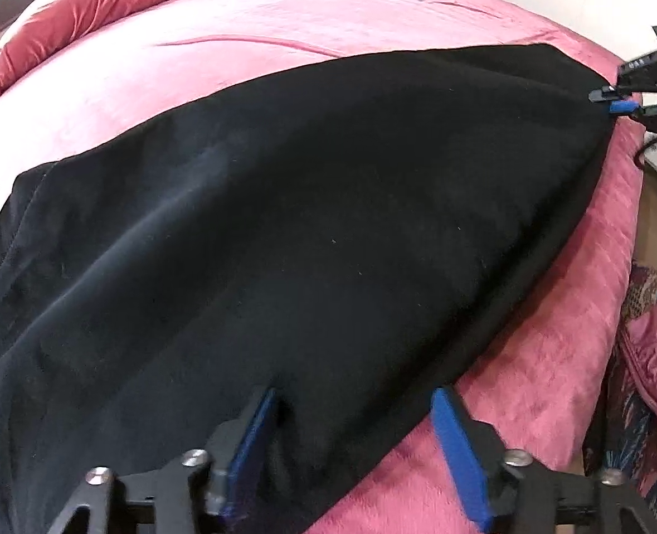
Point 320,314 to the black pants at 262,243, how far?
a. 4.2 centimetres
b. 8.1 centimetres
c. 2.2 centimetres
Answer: a.
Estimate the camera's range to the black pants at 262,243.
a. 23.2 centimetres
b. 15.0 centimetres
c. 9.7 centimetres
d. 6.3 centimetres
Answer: b.
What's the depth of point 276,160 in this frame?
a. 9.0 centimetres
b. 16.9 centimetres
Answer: b.
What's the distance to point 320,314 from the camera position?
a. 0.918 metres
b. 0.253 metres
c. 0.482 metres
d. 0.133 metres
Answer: d.
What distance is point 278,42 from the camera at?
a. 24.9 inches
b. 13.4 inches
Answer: b.
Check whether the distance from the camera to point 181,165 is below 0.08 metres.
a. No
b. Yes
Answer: a.
